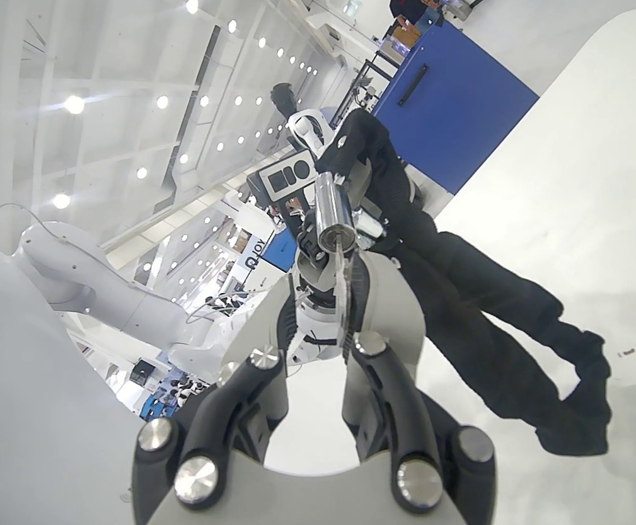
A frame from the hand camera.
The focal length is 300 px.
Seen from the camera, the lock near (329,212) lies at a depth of 6 inches.
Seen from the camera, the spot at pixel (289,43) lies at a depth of 221 inches.
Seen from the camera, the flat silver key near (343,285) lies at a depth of 4 inches.
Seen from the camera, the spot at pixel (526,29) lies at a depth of 103 inches.
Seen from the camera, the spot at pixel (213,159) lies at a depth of 225 inches.
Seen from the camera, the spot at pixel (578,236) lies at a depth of 13 inches.
